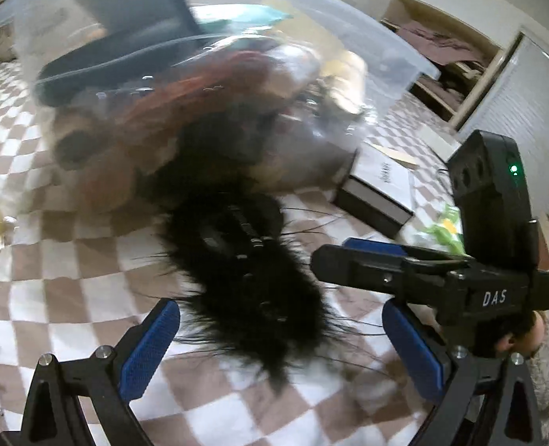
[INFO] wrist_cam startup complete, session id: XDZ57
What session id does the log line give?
The session id is XDZ57.
Report the depth value at the black feathery hair clip at (250, 276). In cm, please.
Looks like 18.1 cm.
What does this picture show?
A black robotic gripper is poised over a checkered cloth, near a fuzzy black object and a clear plastic container full of mixed items.
How distant is the black feathery hair clip at (250, 276) from the point at (443, 228)? In cm, please.
Just about 22.6 cm.
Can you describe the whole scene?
A brown and white checkered cloth covers the surface, with a fuzzy black object with wispy strands lying on it. Behind it is a clear plastic container packed with assorted things, and a small dark box with a pale top sits to the right. A black gripper reaches in from the right and bottom, and a shelf with folded brown cloth is visible in the upper right.
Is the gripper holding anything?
No, its jaws look open and empty.
